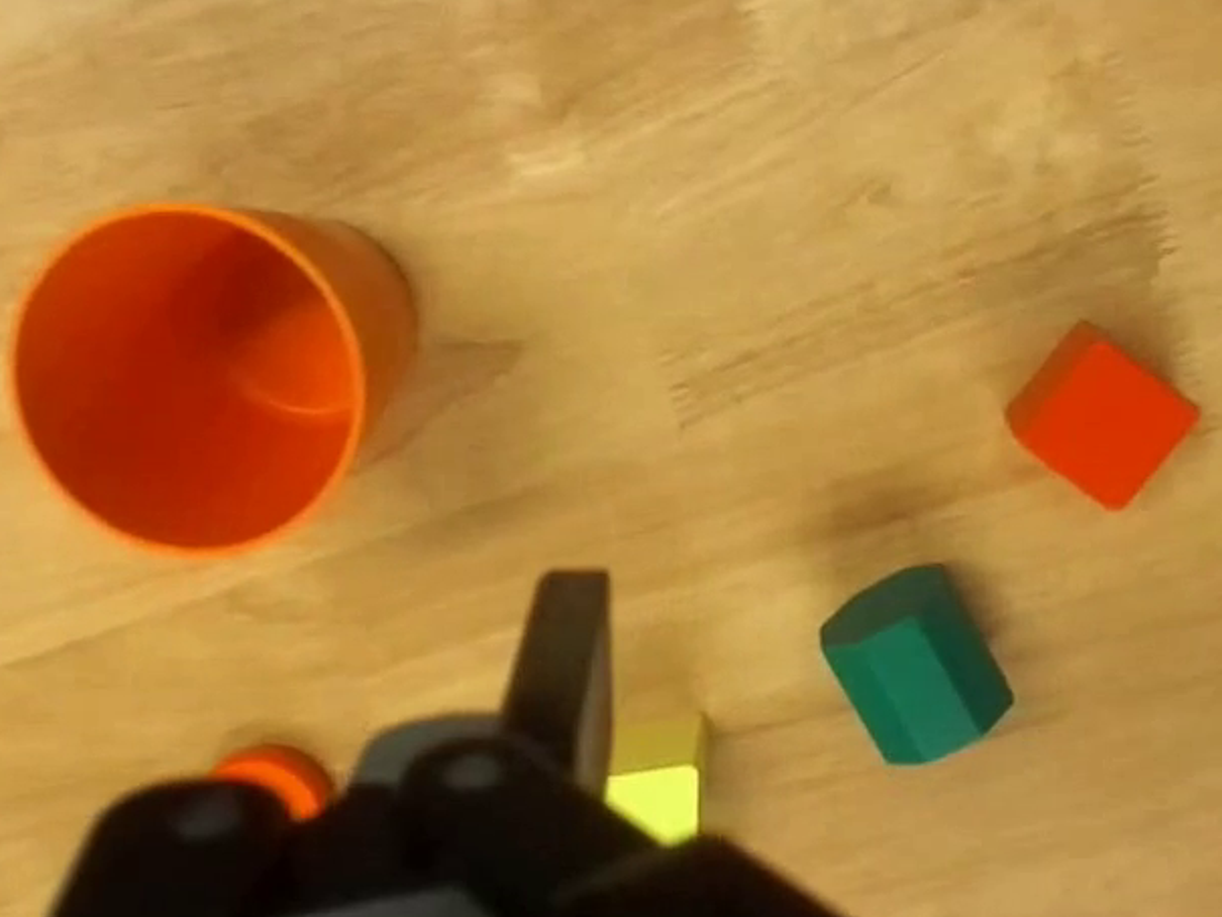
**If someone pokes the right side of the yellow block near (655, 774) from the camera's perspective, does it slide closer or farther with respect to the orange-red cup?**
closer

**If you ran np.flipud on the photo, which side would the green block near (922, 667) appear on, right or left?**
right

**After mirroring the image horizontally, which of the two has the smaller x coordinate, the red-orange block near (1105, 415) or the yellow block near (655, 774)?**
the red-orange block

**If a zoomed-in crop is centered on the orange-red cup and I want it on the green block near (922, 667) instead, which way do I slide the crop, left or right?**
right

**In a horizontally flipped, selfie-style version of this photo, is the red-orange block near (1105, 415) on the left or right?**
left

